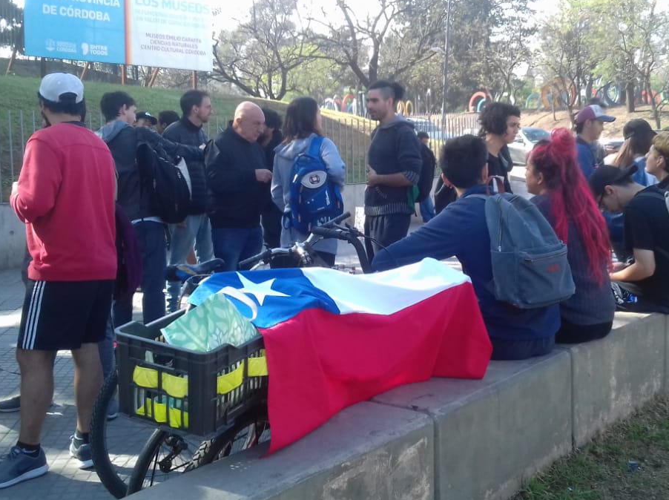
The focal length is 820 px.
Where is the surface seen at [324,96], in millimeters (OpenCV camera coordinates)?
(-653, -10244, 54841)

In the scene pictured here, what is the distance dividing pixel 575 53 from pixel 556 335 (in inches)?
1807

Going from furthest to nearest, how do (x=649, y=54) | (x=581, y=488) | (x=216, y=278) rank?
(x=649, y=54) → (x=581, y=488) → (x=216, y=278)

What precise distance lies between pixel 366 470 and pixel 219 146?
3.81 meters

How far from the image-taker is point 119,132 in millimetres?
5266

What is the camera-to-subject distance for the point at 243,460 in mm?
2786

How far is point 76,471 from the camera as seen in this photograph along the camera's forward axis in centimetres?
416

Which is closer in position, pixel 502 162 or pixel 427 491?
pixel 427 491

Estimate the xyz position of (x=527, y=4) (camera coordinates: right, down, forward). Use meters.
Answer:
(13.99, -17.83, 58.72)

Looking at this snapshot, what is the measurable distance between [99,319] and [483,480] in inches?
78.1

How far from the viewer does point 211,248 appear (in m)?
7.58

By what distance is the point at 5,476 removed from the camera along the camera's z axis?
3917mm

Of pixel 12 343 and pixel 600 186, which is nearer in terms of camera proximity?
pixel 600 186

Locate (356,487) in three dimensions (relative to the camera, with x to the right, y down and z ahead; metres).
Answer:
(0.08, 0.81, 2.81)

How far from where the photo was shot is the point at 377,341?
10.6 feet

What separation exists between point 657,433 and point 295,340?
102 inches

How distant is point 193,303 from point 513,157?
30827mm

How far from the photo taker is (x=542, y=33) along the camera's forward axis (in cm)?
4800

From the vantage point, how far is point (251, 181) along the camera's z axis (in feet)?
20.2

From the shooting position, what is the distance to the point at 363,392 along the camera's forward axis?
3279mm

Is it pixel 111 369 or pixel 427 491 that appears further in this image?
pixel 111 369

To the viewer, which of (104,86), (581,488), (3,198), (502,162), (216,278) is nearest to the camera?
(216,278)

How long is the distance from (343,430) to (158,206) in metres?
2.68
